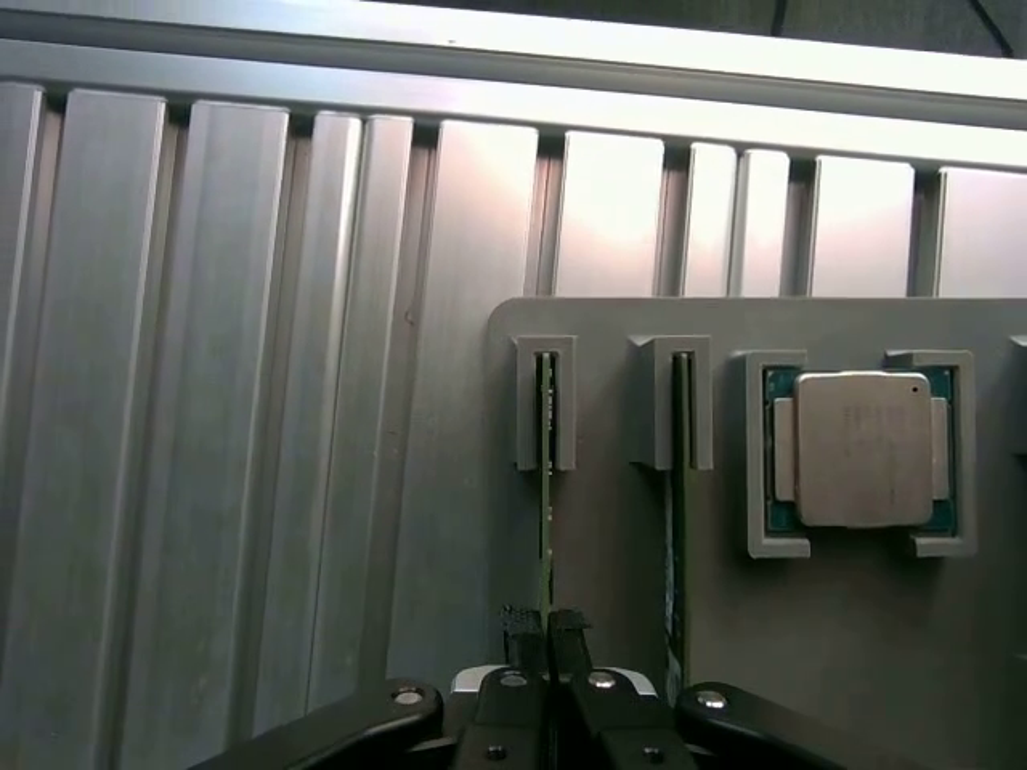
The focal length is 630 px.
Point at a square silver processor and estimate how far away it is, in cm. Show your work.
Location: (864, 472)
Opposite edges: (862, 372), (865, 526)
Size in the image = sqrt((865 - 862)^2 + (526 - 372)^2) = 154 px
Actual size: about 4.3 cm
Distance = focal length * actual size / size in the image = 630 * 4.3 / 154 = 17.6 cm
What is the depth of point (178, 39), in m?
0.202
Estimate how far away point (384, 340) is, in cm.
19.7
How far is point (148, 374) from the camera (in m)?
0.196
